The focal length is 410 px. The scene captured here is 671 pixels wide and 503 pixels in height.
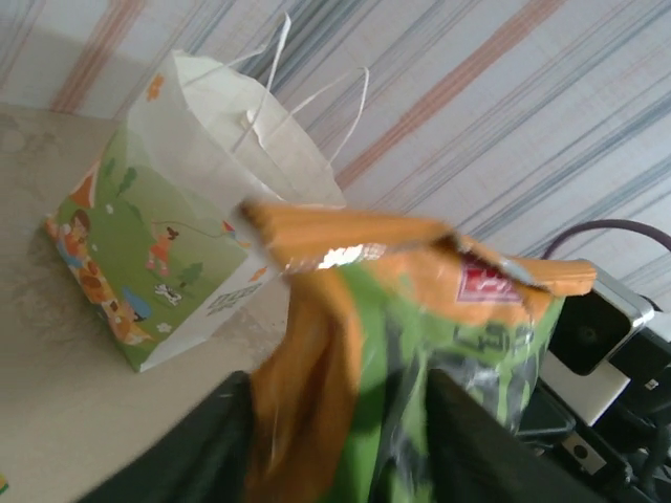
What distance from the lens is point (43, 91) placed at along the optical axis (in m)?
0.534

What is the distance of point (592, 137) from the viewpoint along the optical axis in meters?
0.610

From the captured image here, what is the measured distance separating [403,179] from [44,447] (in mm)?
603

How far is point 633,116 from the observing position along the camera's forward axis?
588 mm

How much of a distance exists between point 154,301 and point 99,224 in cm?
8.9

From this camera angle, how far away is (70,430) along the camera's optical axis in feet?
1.154

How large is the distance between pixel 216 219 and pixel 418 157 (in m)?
0.469

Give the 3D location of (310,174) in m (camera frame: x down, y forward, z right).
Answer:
(-0.087, 0.477, -0.024)

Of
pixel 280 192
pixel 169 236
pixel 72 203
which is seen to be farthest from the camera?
pixel 280 192

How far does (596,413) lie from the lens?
20.4cm

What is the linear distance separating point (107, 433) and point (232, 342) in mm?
207

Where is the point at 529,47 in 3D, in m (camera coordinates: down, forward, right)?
(-0.309, 0.620, 0.305)

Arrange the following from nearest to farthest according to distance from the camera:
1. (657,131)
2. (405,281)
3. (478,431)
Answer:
(478,431), (405,281), (657,131)

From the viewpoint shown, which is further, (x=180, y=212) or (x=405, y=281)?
(x=180, y=212)

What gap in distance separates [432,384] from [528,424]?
0.128m

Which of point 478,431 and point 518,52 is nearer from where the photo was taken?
point 478,431

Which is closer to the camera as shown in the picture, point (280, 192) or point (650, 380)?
point (650, 380)

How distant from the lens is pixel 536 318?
12.4cm

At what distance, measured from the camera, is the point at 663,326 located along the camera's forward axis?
0.189 m

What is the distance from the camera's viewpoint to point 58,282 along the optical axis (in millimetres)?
424

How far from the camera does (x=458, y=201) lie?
0.693 metres

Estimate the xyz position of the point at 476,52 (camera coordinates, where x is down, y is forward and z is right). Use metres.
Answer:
(-0.313, 0.648, 0.232)

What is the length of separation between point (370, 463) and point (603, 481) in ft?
0.556
